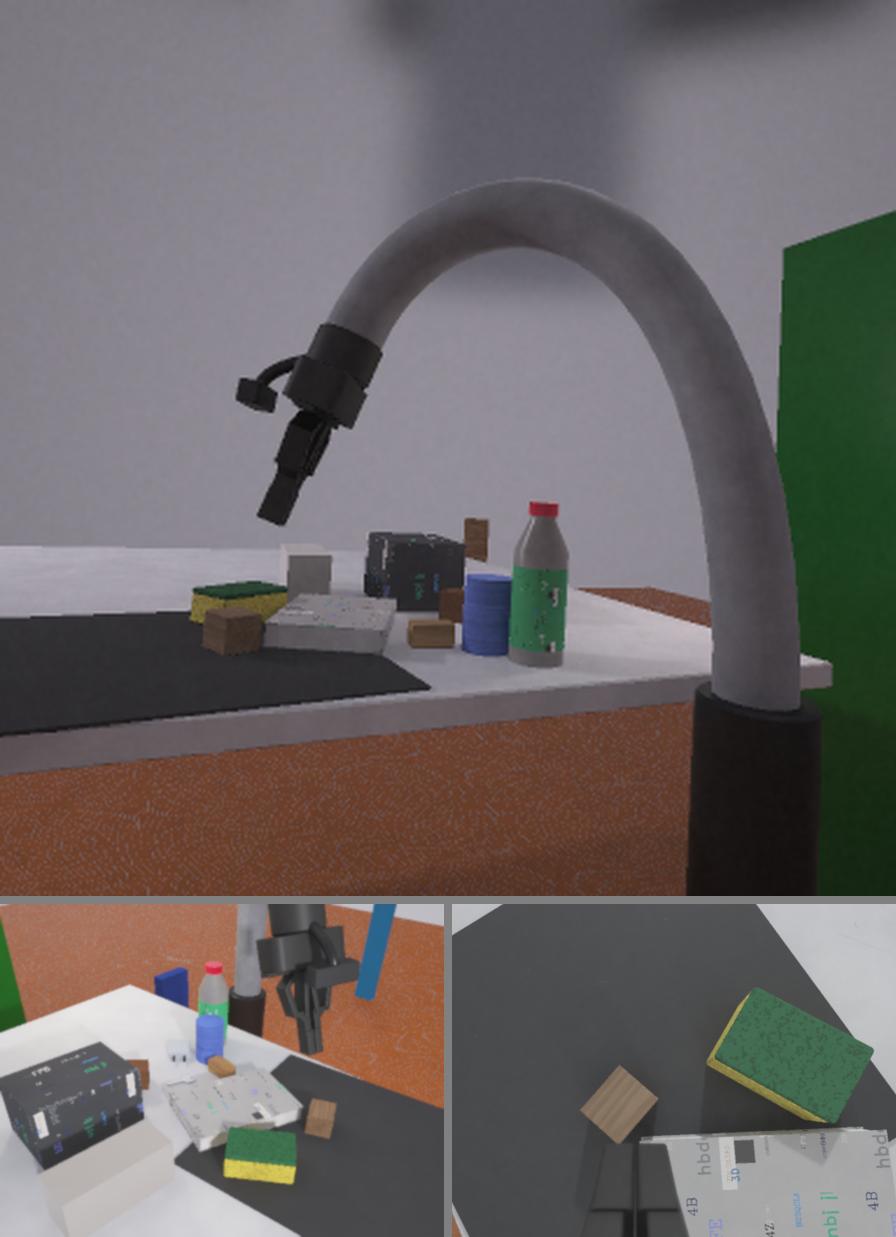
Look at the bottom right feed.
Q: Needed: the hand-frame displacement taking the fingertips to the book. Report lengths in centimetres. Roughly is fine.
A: right: 10, down: 7, forward: 7
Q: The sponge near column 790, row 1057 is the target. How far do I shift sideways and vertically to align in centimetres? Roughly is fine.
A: right: 10, up: 3
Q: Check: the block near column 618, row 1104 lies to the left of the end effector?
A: yep
